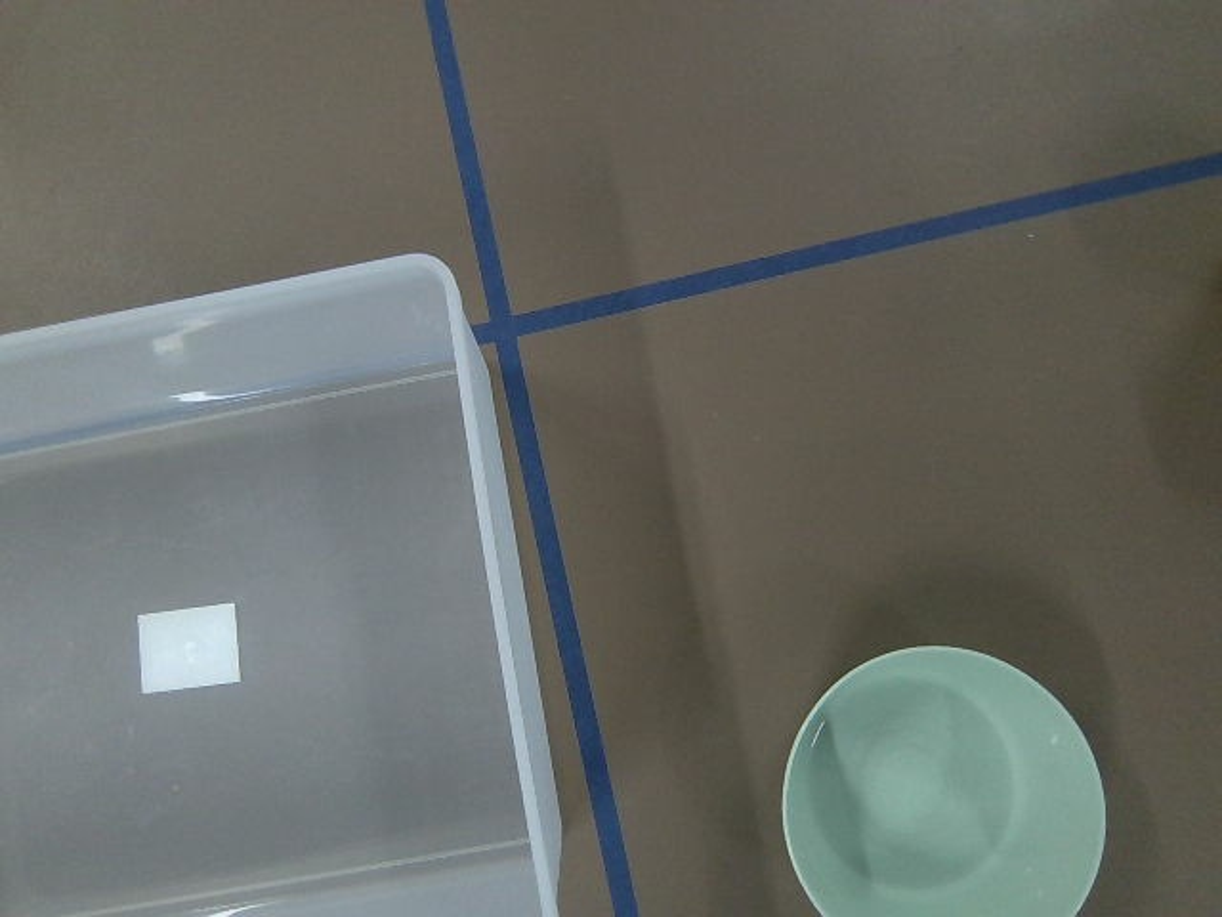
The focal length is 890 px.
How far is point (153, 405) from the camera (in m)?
0.402
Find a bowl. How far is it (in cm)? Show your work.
Location: (944, 788)
Endpoints: (785, 781), (1100, 781)
Apparent span = 1100 - 785 = 315 px
Physical span ~ 11.9 cm
Distance = focal length * physical span / apparent span = 890 * 11.9 / 315 = 33.6 cm
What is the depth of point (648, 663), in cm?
39.0
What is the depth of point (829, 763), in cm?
37.4
